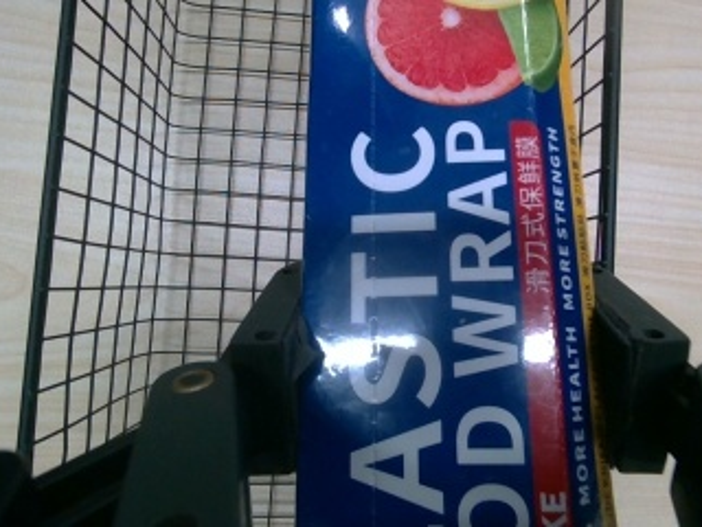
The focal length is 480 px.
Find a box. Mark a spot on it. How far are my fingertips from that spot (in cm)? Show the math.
Where the fingertips would meet: at (433, 295), depth ≈ 11.4 cm
Box: at (448, 411), depth ≈ 7.6 cm
Forward = object depth - fingertip depth = 7.6 - 11.4 = -3.8 cm
Right of the fingertips ≈ -0.1 cm
Down from the fingertips ≈ 1.6 cm
Distance = sqrt(forward^2 + right^2 + down^2) = sqrt((-3.8)^2 + (-0.1)^2 + 1.6^2) = 4.1 cm
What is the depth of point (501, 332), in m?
0.078
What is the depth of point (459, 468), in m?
0.073
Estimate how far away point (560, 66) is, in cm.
8.8
